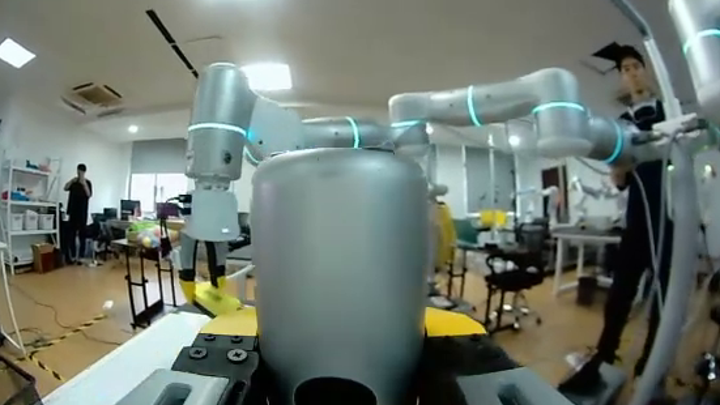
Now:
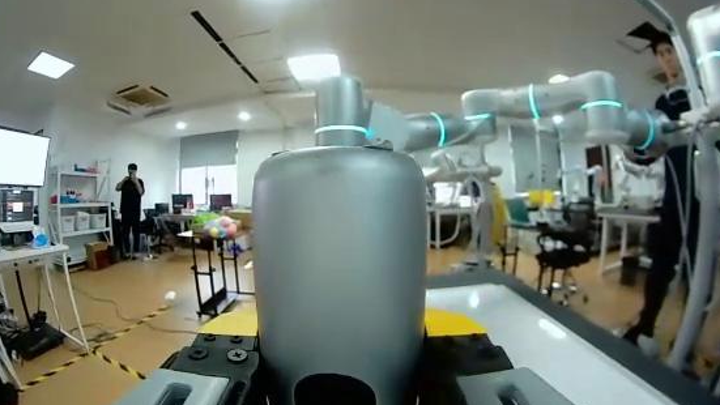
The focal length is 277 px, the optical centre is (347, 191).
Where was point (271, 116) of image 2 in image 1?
hidden
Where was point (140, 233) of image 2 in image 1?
[86, 237]
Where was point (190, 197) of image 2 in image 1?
[137, 204]
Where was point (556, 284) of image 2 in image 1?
[506, 306]
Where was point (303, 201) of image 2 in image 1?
moved
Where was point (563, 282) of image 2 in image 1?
[515, 304]
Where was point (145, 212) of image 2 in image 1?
[93, 216]
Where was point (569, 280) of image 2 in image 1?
[520, 302]
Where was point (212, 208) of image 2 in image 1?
[159, 216]
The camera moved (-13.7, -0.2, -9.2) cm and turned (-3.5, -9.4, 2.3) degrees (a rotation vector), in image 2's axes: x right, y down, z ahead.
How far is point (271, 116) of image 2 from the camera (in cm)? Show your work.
Same point in image 1: hidden, so can't triangulate
Estimated depth ≈ 477.5 cm
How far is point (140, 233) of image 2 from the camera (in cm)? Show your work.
Same point in image 1: (86, 237)
Lens distortion: too large to triangulate
Estimated depth ≈ 385.1 cm
